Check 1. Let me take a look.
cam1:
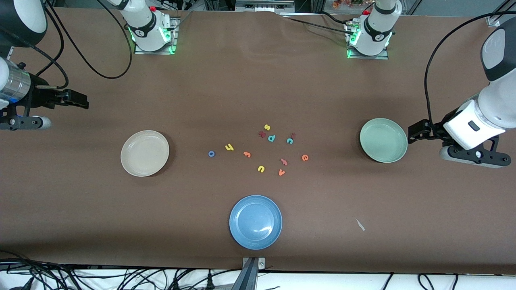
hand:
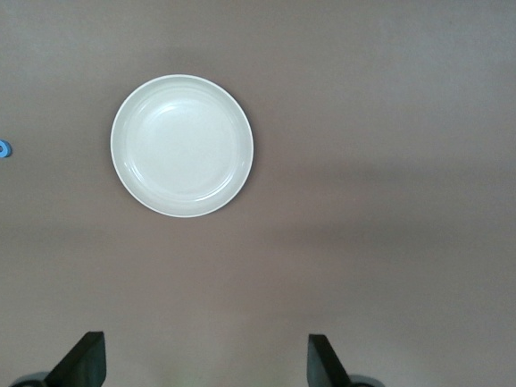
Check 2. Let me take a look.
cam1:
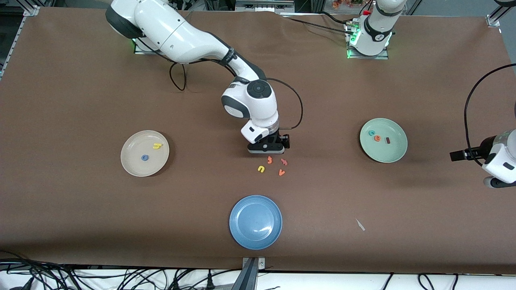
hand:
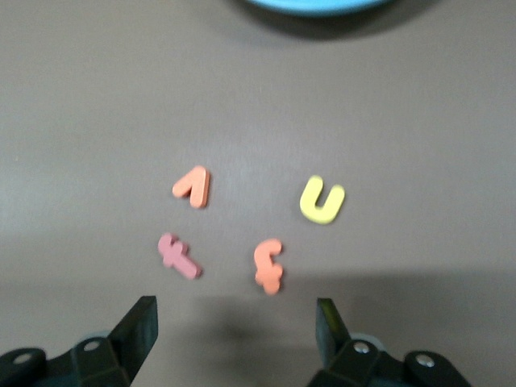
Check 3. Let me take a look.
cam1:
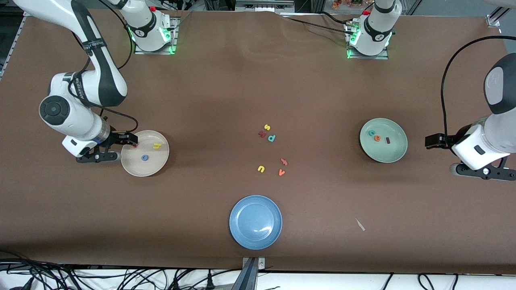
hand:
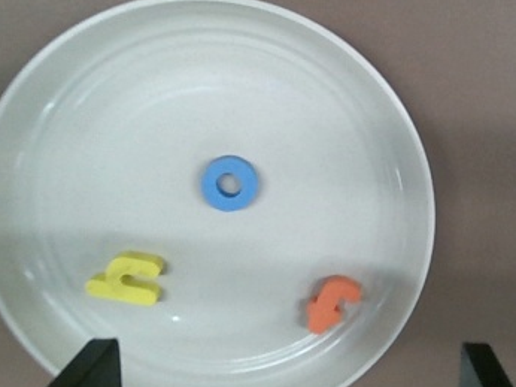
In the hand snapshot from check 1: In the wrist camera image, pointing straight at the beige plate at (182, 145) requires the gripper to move up.
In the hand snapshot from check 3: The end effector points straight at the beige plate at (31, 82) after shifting eleven centimetres left and eight centimetres up.
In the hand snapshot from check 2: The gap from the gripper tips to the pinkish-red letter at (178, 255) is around six centimetres.
